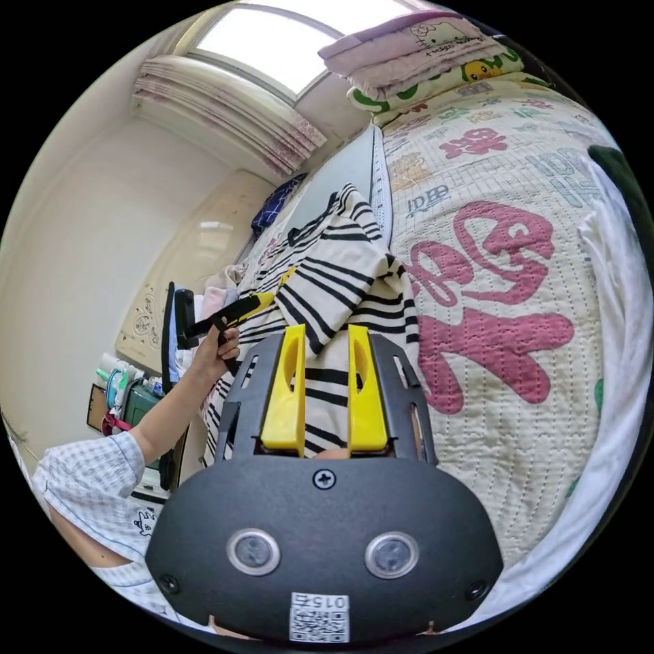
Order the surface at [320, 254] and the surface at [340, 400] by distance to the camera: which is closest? surface at [340, 400]
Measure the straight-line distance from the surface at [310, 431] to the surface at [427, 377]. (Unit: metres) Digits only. 0.144
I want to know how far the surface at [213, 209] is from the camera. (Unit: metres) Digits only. 1.471
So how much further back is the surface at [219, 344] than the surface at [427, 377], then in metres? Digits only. 0.145
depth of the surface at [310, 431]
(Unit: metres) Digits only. 0.209
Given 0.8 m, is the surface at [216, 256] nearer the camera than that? no
